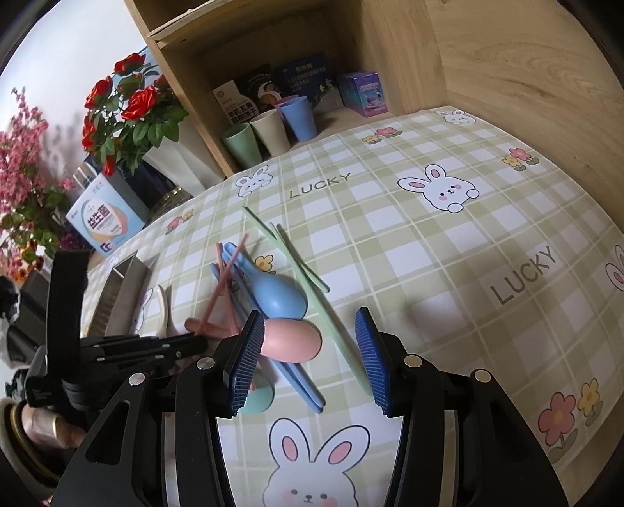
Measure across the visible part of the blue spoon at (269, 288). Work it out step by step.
True size ~ 3.2 cm
Edges: (259, 305), (277, 276)
Size in the image = sqrt((277 - 259)**2 + (305 - 276)**2) = 34 px
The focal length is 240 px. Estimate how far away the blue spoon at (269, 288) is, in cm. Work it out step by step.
Distance = focal length * true size / size in the image = 240 * 3.2 / 34 = 22.6 cm
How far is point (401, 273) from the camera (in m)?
0.20
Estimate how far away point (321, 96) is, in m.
0.61
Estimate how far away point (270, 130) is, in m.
0.48
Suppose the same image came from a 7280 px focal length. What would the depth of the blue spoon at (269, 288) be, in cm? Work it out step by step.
Distance = focal length * true size / size in the image = 7280 * 3.2 / 34 = 685.2 cm
